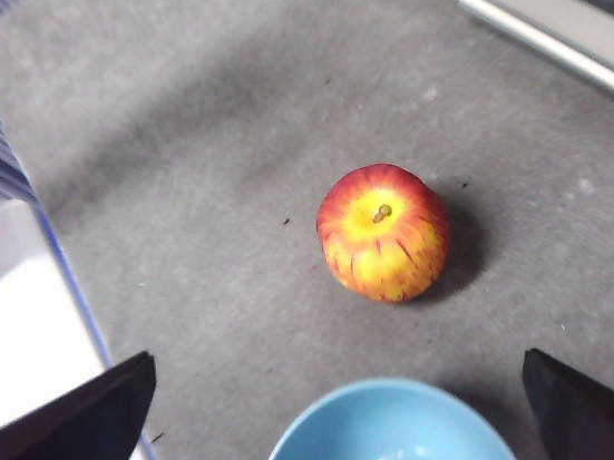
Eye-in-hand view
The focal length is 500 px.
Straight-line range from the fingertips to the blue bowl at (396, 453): 16.3 centimeters.
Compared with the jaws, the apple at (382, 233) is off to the right.
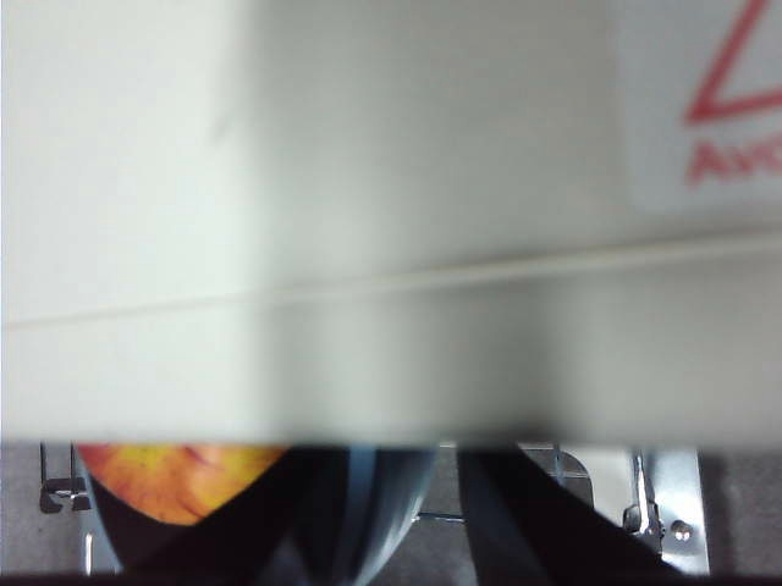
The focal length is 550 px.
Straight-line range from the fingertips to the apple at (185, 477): 4.9 centimeters.
